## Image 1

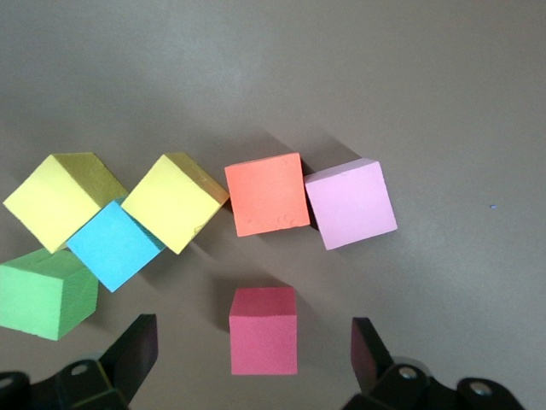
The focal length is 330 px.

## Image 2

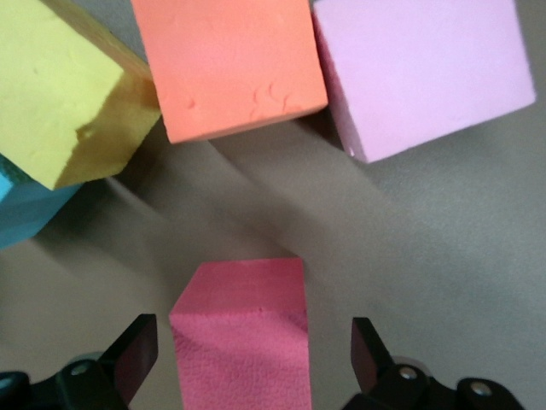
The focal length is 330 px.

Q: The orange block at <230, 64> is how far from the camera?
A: 11.8 centimetres
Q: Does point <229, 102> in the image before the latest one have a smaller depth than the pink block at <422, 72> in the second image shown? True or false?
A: false
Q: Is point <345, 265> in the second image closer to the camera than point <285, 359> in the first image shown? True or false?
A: true
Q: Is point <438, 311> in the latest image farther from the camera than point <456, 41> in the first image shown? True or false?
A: false
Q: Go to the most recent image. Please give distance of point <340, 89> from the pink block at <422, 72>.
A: 2.8 centimetres
